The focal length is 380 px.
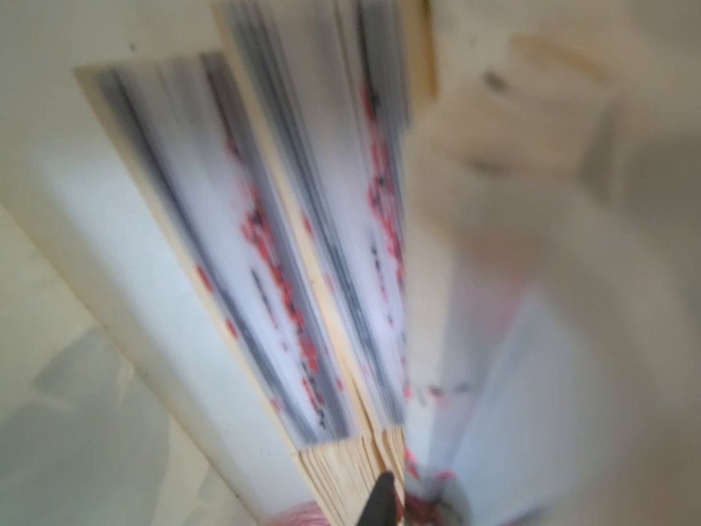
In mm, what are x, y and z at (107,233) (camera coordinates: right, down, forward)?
(-54, -6, 98)

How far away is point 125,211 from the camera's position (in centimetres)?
9.4

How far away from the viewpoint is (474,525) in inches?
2.98

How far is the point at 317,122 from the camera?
2.97 inches

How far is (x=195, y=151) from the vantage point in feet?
0.274

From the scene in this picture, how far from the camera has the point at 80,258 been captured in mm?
104

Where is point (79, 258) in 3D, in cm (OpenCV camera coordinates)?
(-6.3, -0.1, 10.4)

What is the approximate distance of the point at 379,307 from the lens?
3.61 inches

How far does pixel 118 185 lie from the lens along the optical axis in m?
0.091

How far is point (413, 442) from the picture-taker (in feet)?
0.285

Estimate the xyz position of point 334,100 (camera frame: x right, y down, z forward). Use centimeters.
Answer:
(-0.2, -2.8, 7.3)

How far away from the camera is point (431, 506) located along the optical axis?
8.0 centimetres
